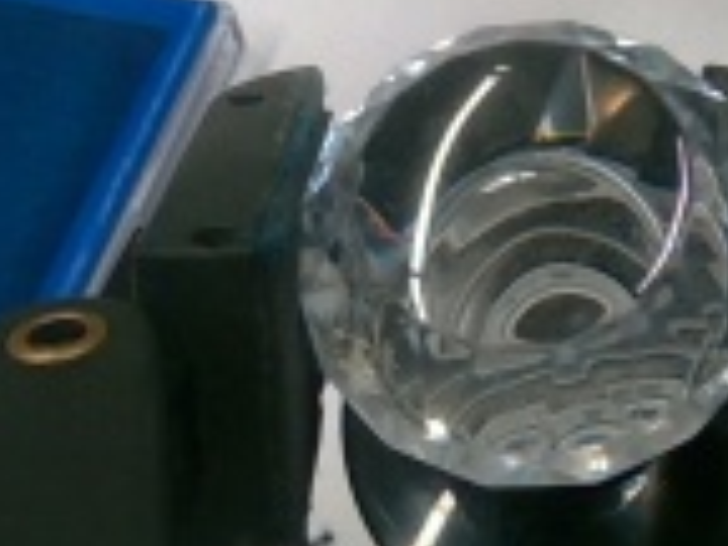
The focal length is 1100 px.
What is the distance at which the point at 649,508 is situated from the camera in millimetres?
99

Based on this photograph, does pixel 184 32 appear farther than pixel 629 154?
Yes

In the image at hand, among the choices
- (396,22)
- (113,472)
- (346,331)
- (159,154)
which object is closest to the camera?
(113,472)

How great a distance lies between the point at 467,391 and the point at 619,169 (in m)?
0.023

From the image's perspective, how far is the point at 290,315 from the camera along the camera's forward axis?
0.086 metres

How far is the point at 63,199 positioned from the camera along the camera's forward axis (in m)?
0.215

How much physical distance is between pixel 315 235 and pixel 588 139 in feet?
0.081

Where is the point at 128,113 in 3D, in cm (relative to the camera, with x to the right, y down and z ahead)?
(-4.6, -3.2, 22.1)

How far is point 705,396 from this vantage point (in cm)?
8.3

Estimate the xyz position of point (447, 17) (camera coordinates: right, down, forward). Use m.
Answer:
(0.019, -0.056, 0.237)

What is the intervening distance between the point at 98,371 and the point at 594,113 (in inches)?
1.81

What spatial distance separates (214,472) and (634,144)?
0.044m

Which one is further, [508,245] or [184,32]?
[184,32]

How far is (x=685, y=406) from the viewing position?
83 millimetres

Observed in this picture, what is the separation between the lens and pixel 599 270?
9.1 cm

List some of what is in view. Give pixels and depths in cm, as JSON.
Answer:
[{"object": "stamp", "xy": [543, 255], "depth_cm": 9.2}]

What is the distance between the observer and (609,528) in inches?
3.89

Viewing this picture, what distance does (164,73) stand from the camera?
8.79 inches
